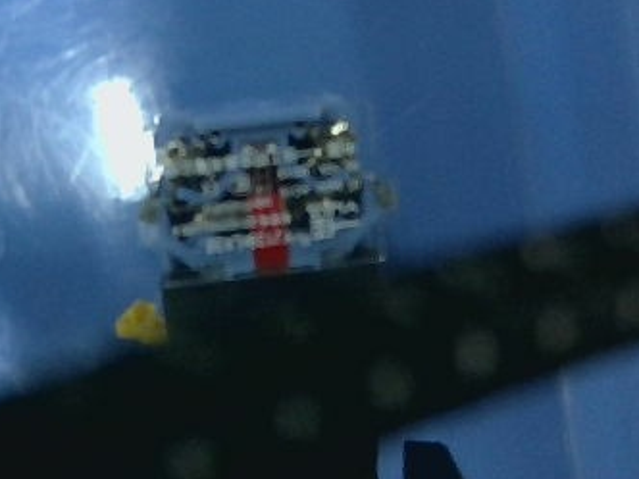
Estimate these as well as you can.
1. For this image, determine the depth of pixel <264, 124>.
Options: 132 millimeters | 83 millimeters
132 millimeters
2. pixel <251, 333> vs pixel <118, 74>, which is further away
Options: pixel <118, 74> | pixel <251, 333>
pixel <118, 74>
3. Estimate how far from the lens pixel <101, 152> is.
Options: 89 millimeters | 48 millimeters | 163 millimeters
163 millimeters
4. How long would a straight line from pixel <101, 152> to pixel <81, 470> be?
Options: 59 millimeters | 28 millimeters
59 millimeters
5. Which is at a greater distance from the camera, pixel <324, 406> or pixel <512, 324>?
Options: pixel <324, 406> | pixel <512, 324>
pixel <512, 324>
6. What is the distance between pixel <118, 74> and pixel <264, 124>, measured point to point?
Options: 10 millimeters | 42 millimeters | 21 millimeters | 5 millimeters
42 millimeters
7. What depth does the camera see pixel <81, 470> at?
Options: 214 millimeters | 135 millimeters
135 millimeters
